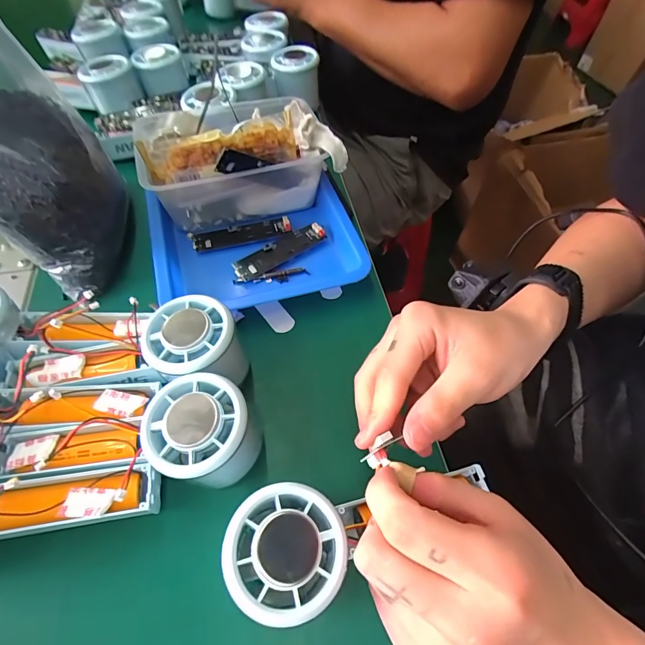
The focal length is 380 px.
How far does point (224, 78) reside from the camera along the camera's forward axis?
0.416m

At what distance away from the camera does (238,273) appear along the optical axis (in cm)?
33.0

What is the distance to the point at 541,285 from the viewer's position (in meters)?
0.276

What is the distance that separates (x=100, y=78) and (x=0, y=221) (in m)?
0.242

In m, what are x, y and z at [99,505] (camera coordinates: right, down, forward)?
(-0.122, 0.100, 0.207)

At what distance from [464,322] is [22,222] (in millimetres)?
302

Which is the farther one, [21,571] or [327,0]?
[327,0]

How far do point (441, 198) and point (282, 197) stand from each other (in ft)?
1.628

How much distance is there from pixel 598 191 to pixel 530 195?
1.432ft

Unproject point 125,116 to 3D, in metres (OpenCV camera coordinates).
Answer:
(-0.206, -0.216, 0.395)

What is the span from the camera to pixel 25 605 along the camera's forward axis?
20.8 centimetres

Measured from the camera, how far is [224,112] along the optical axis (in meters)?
0.373

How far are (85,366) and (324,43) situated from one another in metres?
0.607

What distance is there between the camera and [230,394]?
216 mm

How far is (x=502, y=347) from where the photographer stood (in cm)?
21.7

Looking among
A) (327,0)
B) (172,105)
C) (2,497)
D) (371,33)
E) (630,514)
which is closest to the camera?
(2,497)

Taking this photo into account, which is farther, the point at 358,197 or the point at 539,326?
the point at 358,197

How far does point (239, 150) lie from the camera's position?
31.1cm

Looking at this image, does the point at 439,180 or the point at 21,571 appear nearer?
the point at 21,571

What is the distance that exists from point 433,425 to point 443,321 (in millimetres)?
61

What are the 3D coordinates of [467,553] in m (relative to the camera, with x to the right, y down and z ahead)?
(0.056, 0.090, 0.147)

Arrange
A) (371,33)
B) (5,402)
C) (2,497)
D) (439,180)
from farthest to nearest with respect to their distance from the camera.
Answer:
1. (439,180)
2. (371,33)
3. (5,402)
4. (2,497)

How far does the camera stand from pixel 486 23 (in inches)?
16.58
